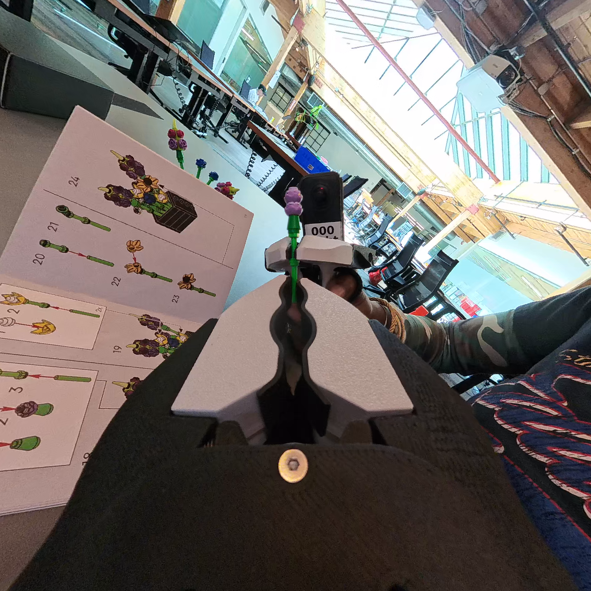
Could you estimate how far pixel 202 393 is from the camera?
68mm

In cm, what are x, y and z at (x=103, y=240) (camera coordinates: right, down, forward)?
(-11.5, -3.3, 14.8)

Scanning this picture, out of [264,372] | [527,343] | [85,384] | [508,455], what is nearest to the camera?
[264,372]

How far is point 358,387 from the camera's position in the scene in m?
0.069

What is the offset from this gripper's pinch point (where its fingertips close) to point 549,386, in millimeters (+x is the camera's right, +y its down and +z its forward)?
(227, 90, 77)

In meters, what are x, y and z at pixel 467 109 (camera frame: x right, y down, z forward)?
(3.374, -3.646, 4.858)

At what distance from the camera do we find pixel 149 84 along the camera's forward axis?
99.04 inches

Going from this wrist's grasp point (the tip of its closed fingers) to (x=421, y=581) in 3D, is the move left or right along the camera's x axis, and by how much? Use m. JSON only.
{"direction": "right", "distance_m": 0.019}

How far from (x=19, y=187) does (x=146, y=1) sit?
4414 mm

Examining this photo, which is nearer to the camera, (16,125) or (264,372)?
(264,372)

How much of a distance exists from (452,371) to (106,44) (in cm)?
610.4

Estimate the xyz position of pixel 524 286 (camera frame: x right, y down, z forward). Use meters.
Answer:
(4.434, -0.182, 4.804)

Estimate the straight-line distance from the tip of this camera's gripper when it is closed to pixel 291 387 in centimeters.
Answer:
10.5

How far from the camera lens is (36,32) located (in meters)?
0.272

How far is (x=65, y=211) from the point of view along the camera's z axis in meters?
0.137

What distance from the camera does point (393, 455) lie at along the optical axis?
5.1 centimetres

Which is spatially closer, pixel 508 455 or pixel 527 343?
pixel 508 455

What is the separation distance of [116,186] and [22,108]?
7.92 inches

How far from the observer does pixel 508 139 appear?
15.187ft

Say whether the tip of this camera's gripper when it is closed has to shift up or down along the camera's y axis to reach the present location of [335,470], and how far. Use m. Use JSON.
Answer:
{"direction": "down", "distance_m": 0.044}

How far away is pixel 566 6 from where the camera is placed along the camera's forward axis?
225.1 centimetres

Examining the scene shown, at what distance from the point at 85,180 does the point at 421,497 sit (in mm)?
200

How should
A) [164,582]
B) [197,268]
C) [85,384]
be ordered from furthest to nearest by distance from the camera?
[197,268], [85,384], [164,582]

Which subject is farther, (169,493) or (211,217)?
(211,217)

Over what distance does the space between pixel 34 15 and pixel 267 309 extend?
481.8 centimetres

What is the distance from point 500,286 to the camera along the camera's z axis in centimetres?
498.3
